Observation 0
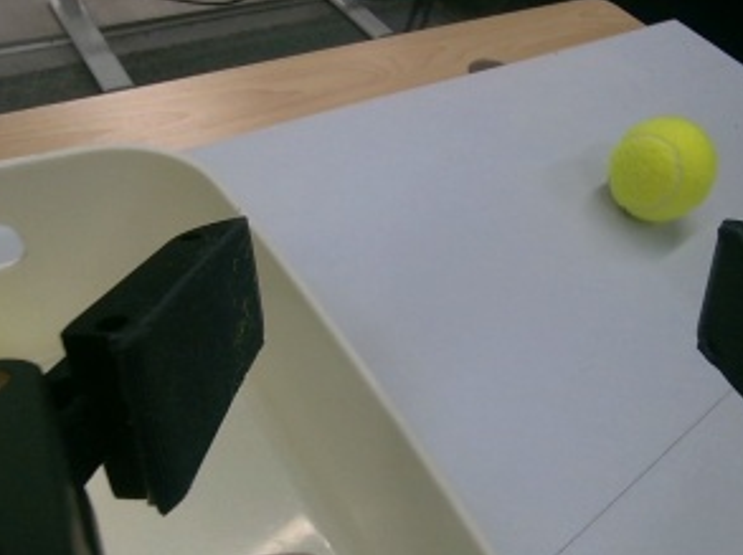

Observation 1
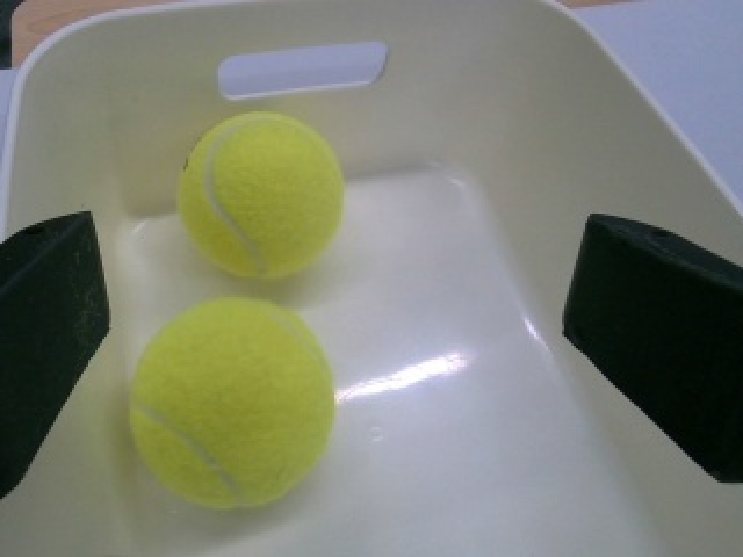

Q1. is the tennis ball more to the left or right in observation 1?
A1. Left

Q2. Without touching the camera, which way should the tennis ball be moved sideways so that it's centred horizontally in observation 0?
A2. Left

